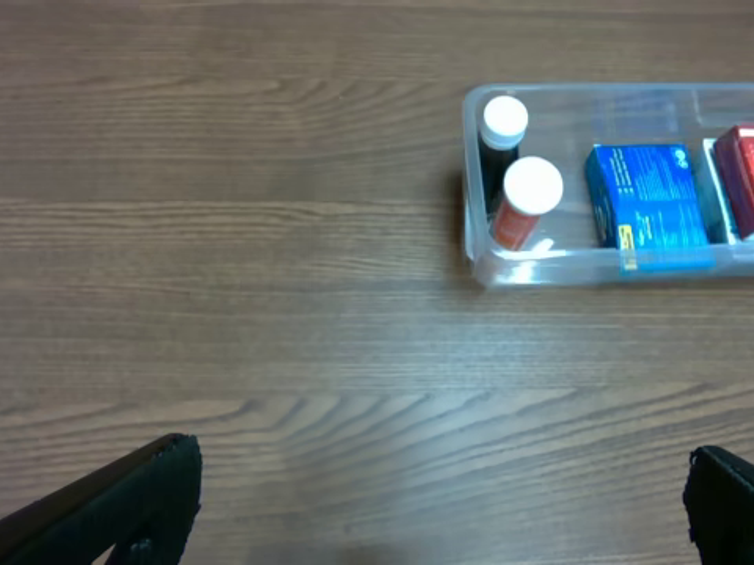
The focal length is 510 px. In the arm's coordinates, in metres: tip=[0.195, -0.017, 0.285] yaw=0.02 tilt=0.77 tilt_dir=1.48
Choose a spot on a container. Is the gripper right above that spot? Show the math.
Container: pixel (585, 115)
Where the gripper would land: (398, 451)
Offset right in the image: about 0.132 m
Offset up in the image: about 0.247 m
Image right, in the arm's axes = (cos(yaw), sin(yaw)) = (cos(0.02), sin(0.02)) = (1.000, 0.020)
Image up, in the arm's axes = (-sin(yaw), cos(yaw)) = (-0.020, 1.000)
Move = offset right * image right + offset up * image up = 0.132 * (1.000, 0.020) + 0.247 * (-0.020, 1.000) = (0.127, 0.250) m
Goal = tip + move = (0.195, -0.017) + (0.127, 0.250) = (0.322, 0.233) m
Distance to move = sqrt(0.127^2 + 0.250^2) = 0.280 m
Lined up (within 0.02 m)? 0.280 >= 0.02, so no
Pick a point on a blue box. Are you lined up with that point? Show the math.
Blue box: pixel (640, 179)
Where the gripper would land: (398, 451)
Offset right in the image: about 0.188 m
Offset up in the image: about 0.214 m
Image right, in the arm's axes = (cos(yaw), sin(yaw)) = (cos(0.02), sin(0.02)) = (1.000, 0.020)
Image up, in the arm's axes = (-sin(yaw), cos(yaw)) = (-0.020, 1.000)
Move = offset right * image right + offset up * image up = 0.188 * (1.000, 0.020) + 0.214 * (-0.020, 1.000) = (0.184, 0.218) m
Goal = tip + move = (0.195, -0.017) + (0.184, 0.218) = (0.379, 0.201) m
Distance to move = sqrt(0.184^2 + 0.218^2) = 0.285 m
Lined up (within 0.02 m)? 0.285 >= 0.02, so no
